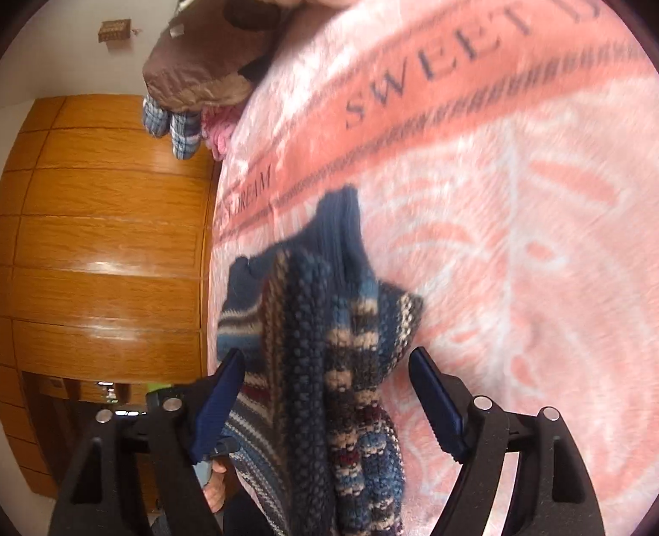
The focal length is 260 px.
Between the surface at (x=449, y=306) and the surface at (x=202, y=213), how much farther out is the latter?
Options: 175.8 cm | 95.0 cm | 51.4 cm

175.8 cm

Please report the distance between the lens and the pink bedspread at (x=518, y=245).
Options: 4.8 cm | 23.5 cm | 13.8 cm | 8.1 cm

8.1 cm

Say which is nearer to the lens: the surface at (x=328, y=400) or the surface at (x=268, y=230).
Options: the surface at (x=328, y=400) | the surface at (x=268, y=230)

the surface at (x=328, y=400)

